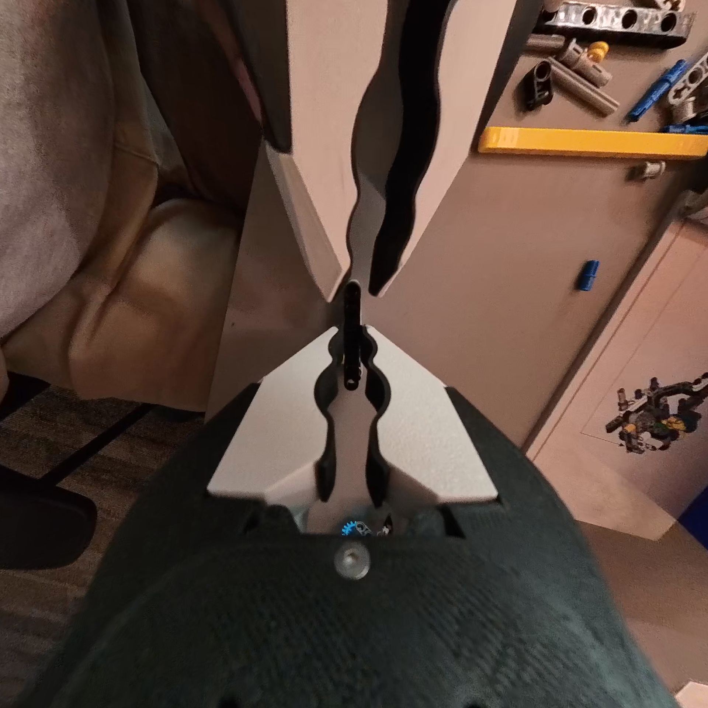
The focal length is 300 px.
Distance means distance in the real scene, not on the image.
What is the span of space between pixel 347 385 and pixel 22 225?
17.4cm

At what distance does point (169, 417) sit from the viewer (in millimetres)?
1005

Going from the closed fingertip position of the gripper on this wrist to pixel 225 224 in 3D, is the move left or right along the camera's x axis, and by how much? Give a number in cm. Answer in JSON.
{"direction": "left", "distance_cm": 10.5}

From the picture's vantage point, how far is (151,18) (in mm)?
169

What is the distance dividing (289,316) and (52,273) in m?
0.141

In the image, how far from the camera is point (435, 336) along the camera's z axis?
17.3 cm

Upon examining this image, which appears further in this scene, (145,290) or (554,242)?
(145,290)

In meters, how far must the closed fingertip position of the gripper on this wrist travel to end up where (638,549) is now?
0.277

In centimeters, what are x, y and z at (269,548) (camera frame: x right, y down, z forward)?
(-1.4, 3.3, 5.1)

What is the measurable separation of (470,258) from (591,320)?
0.262 feet

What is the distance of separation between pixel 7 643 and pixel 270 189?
8.153 ft

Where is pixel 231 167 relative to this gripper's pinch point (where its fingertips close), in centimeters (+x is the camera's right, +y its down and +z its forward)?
(-9.1, -12.3, 6.7)

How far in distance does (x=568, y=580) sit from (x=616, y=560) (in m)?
0.269

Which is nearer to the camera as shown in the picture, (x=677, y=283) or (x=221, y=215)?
(x=677, y=283)

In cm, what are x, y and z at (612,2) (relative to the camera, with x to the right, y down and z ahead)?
(10.7, -14.6, 12.3)

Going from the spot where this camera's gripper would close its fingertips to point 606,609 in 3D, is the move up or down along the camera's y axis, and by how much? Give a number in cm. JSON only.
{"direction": "down", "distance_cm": 5.5}

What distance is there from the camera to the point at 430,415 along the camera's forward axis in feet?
0.274

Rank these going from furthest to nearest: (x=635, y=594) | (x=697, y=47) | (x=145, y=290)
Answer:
(x=635, y=594) → (x=145, y=290) → (x=697, y=47)

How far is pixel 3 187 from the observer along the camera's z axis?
12.8cm

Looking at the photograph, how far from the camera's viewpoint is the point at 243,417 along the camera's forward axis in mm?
82

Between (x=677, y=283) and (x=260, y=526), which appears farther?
(x=677, y=283)

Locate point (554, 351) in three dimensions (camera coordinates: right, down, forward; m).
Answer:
(0.118, -0.001, 0.175)

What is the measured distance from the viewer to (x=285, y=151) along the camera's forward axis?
7.8 centimetres

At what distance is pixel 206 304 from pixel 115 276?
5.8 centimetres

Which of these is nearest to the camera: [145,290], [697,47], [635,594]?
[697,47]

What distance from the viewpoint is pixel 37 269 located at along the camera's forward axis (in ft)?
0.532

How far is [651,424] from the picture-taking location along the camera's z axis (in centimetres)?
18.5
